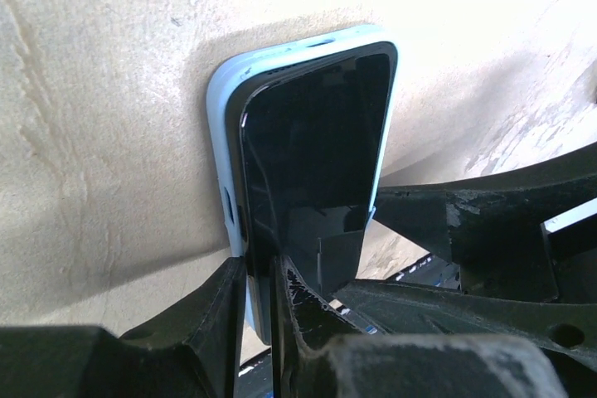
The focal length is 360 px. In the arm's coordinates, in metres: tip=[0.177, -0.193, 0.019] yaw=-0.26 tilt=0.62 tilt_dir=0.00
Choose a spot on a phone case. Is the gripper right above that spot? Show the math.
Phone case: at (258, 61)
Where the gripper would land: (238, 239)
Offset right in the image ≈ 0.005 m
Offset up in the image ≈ 0.080 m
Image right, in the arm's axes = (cos(yaw), sin(yaw)) = (cos(-0.26), sin(-0.26)) = (0.966, -0.257)
Image up, in the arm's axes = (-sin(yaw), cos(yaw)) = (0.257, 0.966)
Move = offset right × image right + offset up × image up = 0.005 × (0.966, -0.257) + 0.080 × (0.257, 0.966) = (0.025, 0.076) m
Target = tip + move = (0.177, -0.193) + (0.025, 0.076) = (0.202, -0.117) m
Length of the move = √(0.025² + 0.076²) = 0.080 m
Lined up (within 0.02 m)? 0.080 ≥ 0.02, so no
